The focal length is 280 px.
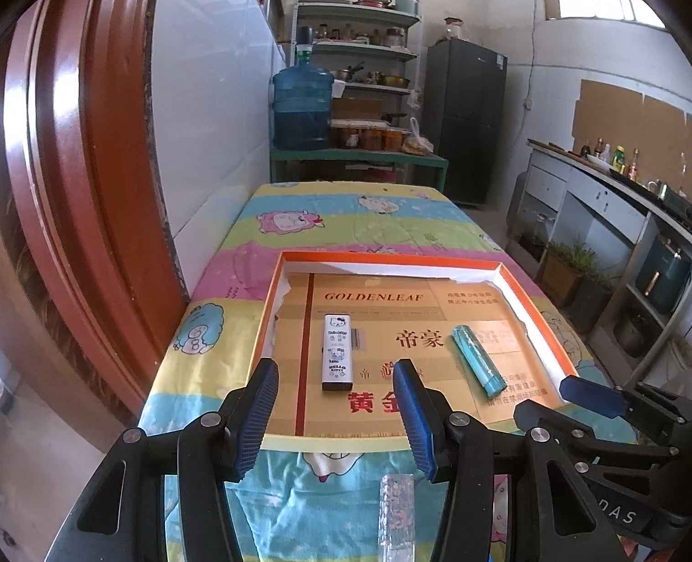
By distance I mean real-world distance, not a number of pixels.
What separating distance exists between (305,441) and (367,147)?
125.8cm

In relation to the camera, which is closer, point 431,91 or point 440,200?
point 440,200

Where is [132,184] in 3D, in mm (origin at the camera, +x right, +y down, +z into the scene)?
(-182, -86, 180)

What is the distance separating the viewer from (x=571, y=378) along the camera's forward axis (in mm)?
142

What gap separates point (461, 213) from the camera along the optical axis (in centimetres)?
60.8

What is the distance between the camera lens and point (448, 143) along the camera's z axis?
1955 mm

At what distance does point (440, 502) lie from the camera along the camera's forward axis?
0.463 ft

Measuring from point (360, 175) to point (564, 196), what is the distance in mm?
1344

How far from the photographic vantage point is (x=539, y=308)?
326mm

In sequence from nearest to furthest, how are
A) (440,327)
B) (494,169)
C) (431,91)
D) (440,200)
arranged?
1. (440,327)
2. (440,200)
3. (431,91)
4. (494,169)

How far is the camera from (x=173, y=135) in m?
0.238

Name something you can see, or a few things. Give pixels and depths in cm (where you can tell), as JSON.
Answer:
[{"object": "dark fridge", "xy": [464, 121], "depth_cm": 185.2}, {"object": "green bench", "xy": [358, 158], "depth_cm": 114.2}, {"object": "blue water jug", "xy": [302, 110]}]

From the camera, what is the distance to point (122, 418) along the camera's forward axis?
336 mm

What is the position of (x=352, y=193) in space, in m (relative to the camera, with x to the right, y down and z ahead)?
(0.016, -0.207, 0.644)

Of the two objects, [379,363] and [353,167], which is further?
[353,167]

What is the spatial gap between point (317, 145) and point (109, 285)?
1113 mm

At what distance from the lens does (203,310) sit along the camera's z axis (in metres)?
0.283

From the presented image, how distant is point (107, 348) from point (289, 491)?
237mm
